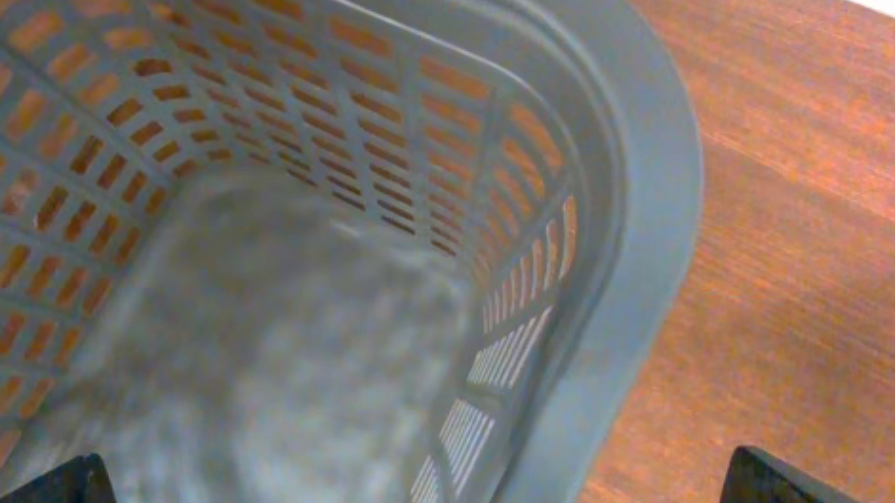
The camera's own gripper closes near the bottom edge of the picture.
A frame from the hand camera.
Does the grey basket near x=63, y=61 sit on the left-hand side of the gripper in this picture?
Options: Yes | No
Yes
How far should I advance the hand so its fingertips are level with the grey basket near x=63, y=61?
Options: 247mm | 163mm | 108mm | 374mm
247mm
